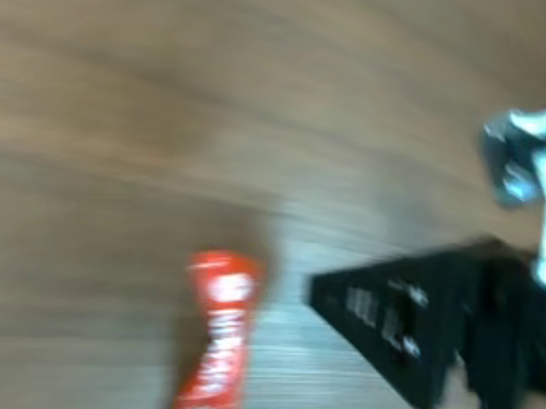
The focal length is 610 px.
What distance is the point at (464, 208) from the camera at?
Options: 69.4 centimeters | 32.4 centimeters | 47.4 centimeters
47.4 centimeters
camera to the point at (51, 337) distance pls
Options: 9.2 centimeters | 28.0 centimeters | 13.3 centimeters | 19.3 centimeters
28.0 centimeters
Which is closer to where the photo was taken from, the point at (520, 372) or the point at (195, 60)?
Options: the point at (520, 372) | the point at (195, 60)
the point at (520, 372)
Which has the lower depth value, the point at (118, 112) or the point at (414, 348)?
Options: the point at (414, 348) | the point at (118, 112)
the point at (414, 348)
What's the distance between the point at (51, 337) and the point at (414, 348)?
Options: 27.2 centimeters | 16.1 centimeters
16.1 centimeters
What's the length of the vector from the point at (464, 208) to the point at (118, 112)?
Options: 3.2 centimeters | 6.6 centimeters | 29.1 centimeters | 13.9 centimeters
29.1 centimeters
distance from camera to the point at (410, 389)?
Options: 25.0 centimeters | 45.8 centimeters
25.0 centimeters
